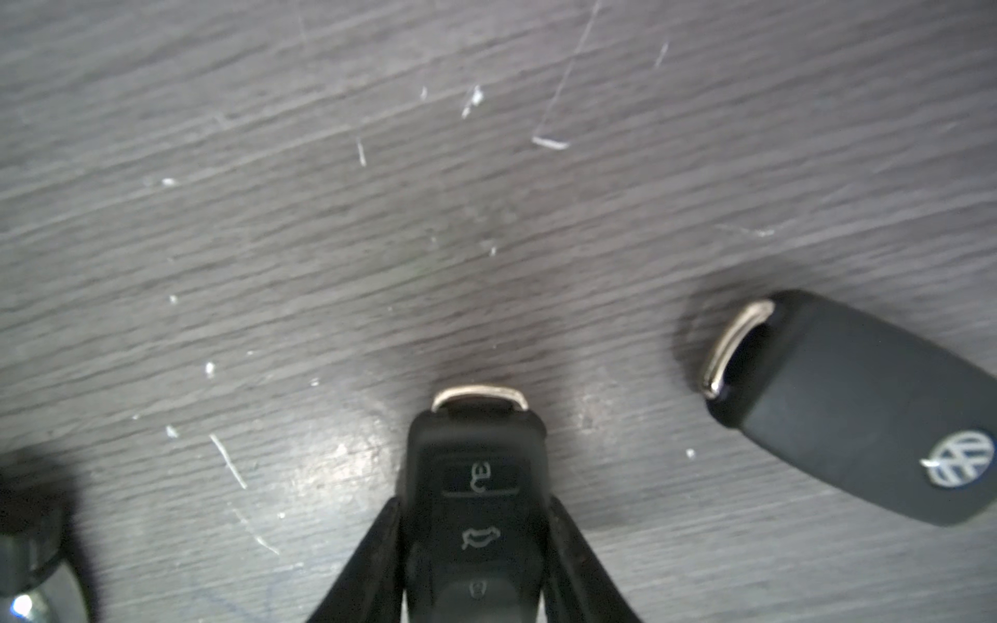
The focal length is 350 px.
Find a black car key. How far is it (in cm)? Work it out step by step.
Position in the image: (475, 498)
Endpoints: (403, 504), (548, 504)
Size in pixels = 548 - 403 = 145 px
Physical size ~ 3.2 cm
Depth = focal length * physical size / size in pixels = 350 * 3.2 / 145 = 7.7 cm
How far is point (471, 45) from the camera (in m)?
0.070
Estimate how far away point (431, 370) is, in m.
0.086
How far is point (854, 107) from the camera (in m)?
0.070
